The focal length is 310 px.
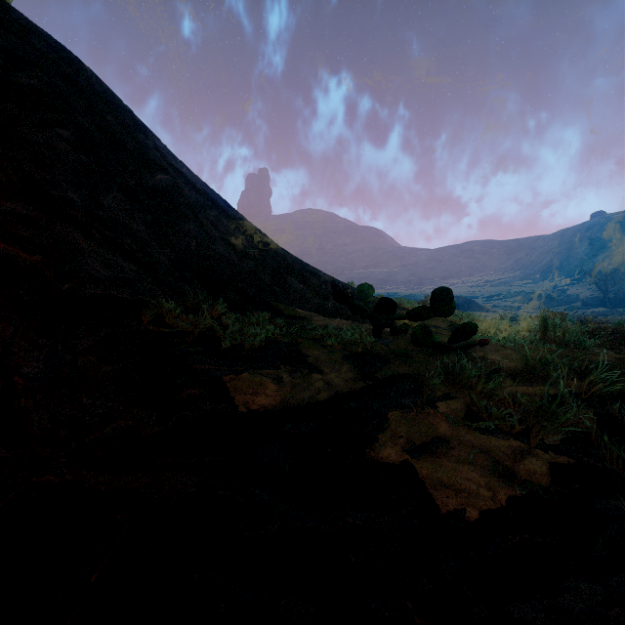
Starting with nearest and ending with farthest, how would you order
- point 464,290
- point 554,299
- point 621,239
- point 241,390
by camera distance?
1. point 241,390
2. point 554,299
3. point 621,239
4. point 464,290

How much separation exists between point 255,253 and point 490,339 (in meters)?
3.18

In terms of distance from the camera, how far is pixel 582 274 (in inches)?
2195

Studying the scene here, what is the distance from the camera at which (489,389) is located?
1.67 meters

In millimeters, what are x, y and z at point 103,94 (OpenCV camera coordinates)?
(-2870, -2990, 4281)

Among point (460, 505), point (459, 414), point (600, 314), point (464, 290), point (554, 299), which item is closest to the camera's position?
point (460, 505)

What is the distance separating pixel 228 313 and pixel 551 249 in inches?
3670

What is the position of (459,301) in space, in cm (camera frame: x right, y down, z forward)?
(2015, -154, 4284)

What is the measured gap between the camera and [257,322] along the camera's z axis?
2.63 metres

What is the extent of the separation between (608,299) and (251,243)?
55.9 metres

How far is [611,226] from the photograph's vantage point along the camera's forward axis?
201 feet

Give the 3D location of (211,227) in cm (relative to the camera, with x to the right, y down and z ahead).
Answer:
(-134, -113, 414)

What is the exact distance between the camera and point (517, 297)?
2119 inches

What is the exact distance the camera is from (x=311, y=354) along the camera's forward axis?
7.40 feet

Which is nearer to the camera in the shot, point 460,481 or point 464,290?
point 460,481

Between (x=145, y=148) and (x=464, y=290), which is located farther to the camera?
(x=464, y=290)

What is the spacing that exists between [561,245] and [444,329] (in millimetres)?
87054

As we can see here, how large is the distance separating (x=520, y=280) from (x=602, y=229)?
17.2 metres

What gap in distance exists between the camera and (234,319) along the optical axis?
8.30 feet

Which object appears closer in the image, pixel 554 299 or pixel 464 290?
pixel 554 299

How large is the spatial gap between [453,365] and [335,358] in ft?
2.50

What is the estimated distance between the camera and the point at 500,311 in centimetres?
4312

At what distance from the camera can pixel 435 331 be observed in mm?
4832
